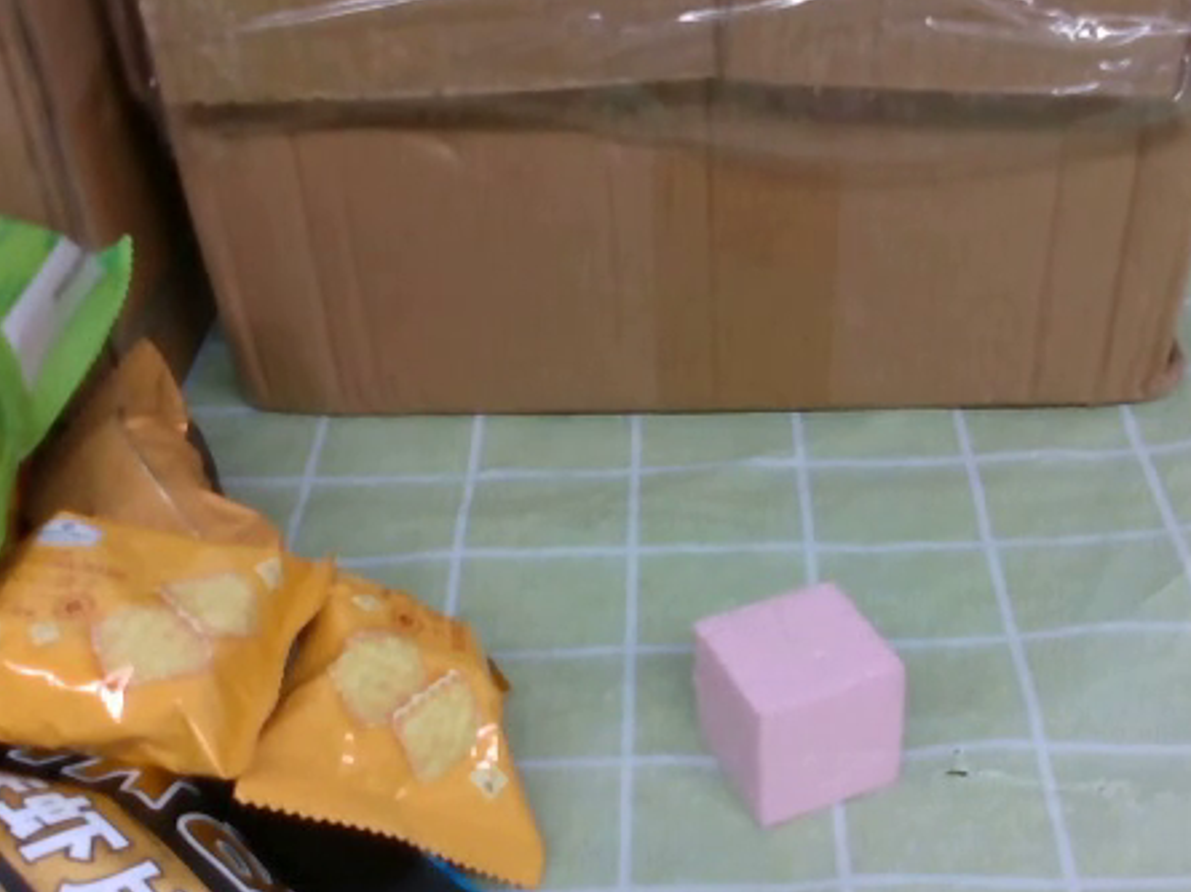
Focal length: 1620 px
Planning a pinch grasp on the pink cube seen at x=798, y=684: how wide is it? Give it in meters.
0.048
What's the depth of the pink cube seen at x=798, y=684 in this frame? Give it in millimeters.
346
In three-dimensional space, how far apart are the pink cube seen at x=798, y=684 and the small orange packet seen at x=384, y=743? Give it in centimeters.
8.8
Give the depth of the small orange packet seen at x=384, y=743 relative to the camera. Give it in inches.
13.3
